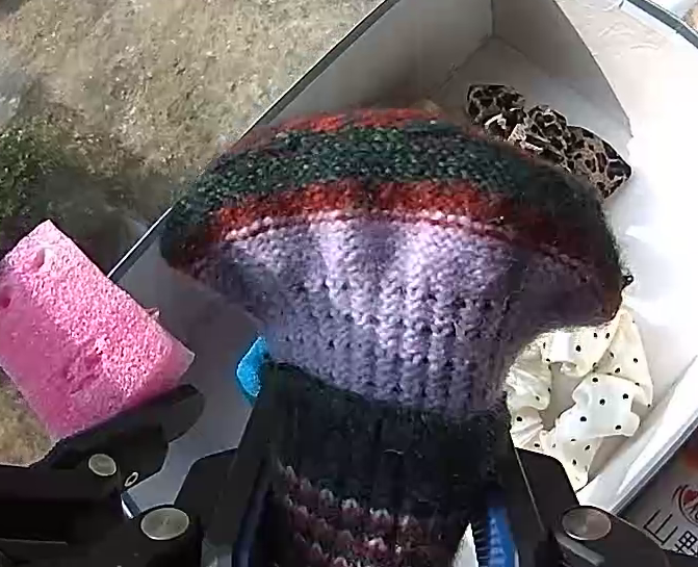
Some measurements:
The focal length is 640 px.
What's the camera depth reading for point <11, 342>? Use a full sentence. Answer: The range from the camera to point <11, 342> is 6.8 inches.
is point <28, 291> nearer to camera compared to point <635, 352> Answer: yes
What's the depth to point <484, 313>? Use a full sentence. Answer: In this image, the depth of point <484, 313> is roughly 3.3 inches.
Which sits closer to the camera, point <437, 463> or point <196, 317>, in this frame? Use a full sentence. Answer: When point <437, 463> and point <196, 317> are compared by distance to the camera, the closer is point <437, 463>.
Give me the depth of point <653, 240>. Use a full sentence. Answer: Seen from the camera, point <653, 240> lies at a depth of 11.6 inches.
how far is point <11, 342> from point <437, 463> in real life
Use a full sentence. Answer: A straight line from point <437, 463> to point <11, 342> would be 5.6 inches long.
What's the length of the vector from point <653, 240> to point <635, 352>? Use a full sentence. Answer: The real-world distance between point <653, 240> and point <635, 352> is approximately 2.5 inches.
